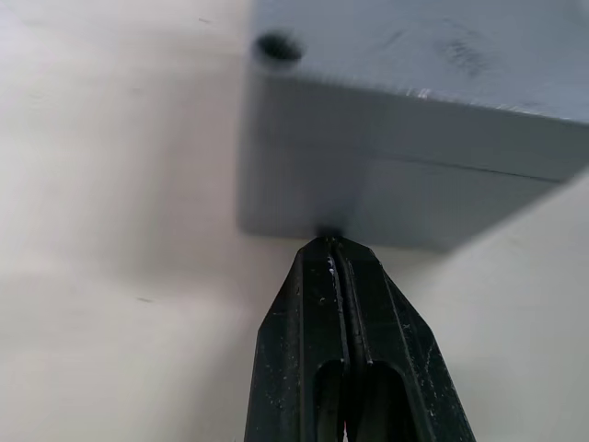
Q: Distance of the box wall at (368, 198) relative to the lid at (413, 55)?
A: about 0.028 m
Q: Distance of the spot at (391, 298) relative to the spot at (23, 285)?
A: about 0.078 m
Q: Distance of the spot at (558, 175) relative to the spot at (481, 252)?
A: about 0.039 m
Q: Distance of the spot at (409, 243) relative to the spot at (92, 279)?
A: about 0.079 m
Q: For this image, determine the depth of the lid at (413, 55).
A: about 0.058 m
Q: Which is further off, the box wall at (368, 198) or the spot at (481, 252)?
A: the spot at (481, 252)
